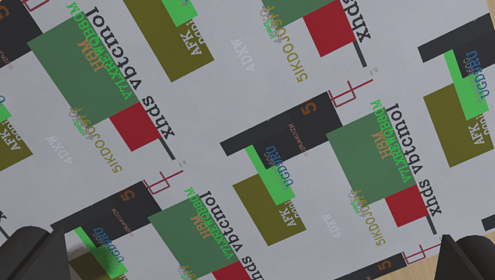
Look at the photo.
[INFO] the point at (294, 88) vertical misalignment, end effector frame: up 2 cm
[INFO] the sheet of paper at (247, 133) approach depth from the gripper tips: 10 cm
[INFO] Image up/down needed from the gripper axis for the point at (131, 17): up
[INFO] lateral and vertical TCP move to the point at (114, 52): left 6 cm, then up 3 cm
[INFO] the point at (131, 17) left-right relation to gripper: left
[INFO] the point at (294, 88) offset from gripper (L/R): right 2 cm
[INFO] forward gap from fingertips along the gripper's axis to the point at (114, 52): 10 cm
